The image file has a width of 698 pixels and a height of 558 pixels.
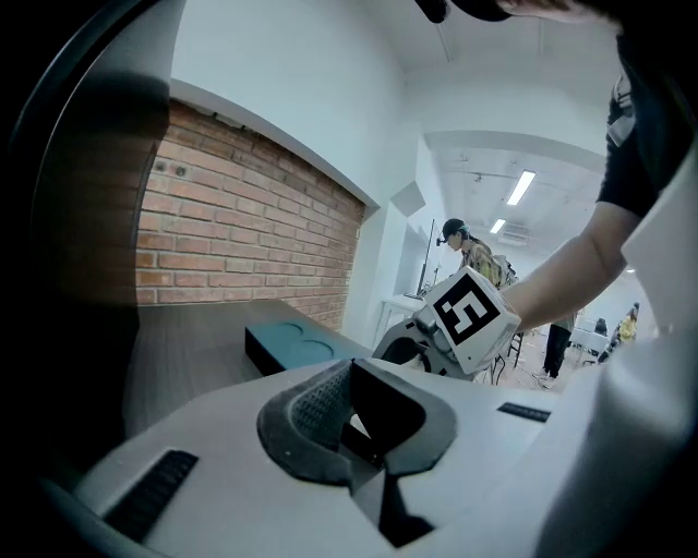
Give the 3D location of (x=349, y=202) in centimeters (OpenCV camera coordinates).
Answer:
(-1.3, -50.3, 102.7)

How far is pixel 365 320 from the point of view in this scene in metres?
1.17

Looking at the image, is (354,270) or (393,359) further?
(354,270)

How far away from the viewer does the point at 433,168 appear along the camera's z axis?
2.23 metres

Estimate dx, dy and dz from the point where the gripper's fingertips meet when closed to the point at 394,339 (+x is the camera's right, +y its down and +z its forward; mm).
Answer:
(52, 32, 108)

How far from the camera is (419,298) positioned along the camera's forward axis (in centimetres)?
171.0

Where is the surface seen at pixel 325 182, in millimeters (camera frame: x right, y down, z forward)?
(-143, -529, 828)

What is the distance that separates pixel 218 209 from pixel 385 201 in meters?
0.99

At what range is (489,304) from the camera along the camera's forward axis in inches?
4.62

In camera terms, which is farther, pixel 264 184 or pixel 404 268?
pixel 404 268

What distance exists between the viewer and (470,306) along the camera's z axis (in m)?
0.13

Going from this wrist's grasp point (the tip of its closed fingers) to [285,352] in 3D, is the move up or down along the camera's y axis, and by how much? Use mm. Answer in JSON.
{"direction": "down", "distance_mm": 82}

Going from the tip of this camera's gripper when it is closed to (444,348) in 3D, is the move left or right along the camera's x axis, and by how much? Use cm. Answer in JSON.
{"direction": "right", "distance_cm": 9.1}

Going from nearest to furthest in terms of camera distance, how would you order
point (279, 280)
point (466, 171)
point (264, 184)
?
point (264, 184), point (279, 280), point (466, 171)

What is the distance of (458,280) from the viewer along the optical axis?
148 mm

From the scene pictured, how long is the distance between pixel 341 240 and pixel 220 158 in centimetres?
77.6

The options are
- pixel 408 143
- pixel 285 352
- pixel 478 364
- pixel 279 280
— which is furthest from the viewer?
pixel 408 143

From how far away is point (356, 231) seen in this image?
1.15 meters

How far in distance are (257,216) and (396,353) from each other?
68.2cm

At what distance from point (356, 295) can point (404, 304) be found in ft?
1.26

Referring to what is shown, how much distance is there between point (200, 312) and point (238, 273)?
21.1cm

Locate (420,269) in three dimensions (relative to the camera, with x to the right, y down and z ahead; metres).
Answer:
(1.041, -0.130, 2.379)

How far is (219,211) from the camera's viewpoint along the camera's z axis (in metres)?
0.47

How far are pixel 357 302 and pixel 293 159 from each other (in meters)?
0.97

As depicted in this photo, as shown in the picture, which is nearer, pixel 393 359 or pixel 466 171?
pixel 393 359

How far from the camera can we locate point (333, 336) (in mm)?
509

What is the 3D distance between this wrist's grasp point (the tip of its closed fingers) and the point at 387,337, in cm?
13.1
